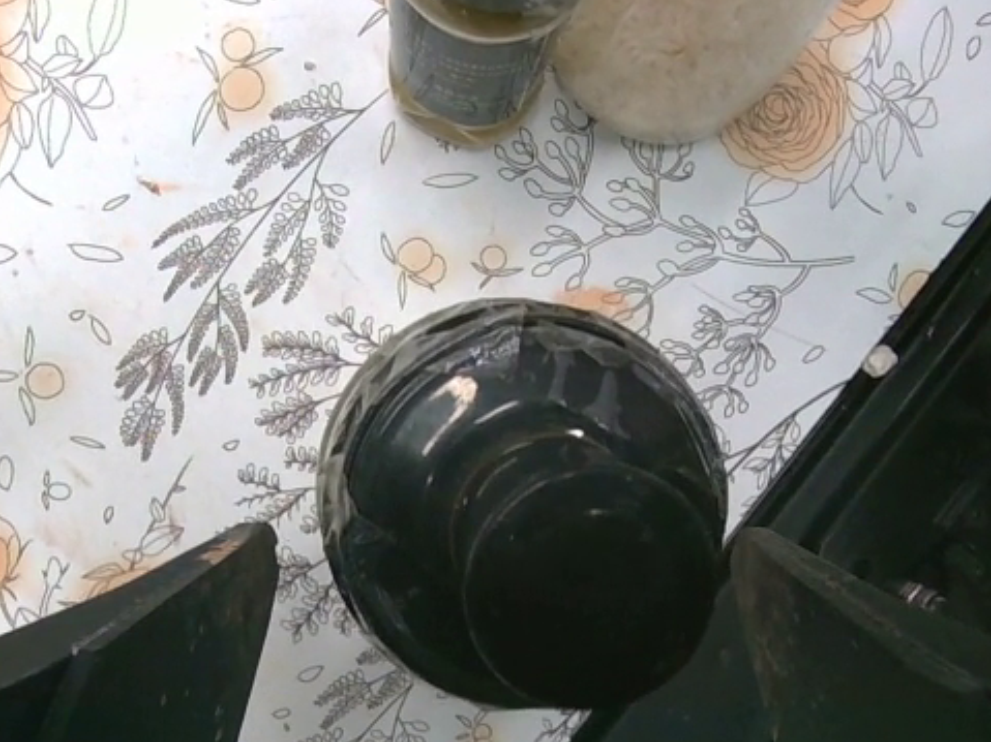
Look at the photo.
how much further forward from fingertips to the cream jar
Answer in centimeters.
Approximately 8.8 cm.

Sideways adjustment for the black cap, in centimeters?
Right: 0.3 cm.

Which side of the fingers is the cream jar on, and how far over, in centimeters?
Right: 3.7 cm.

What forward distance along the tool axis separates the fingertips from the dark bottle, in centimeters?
Approximately 6.3 cm.

